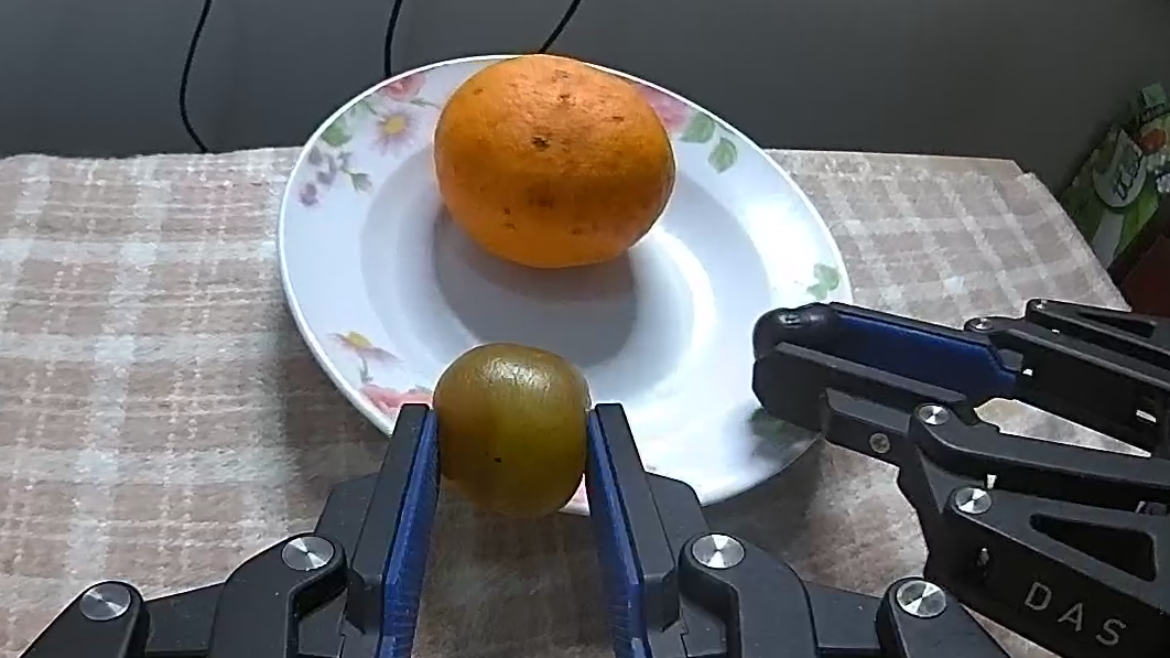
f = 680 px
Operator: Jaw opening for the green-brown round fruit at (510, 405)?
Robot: 0.026 m
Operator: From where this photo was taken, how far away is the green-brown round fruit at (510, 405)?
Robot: 0.114 m
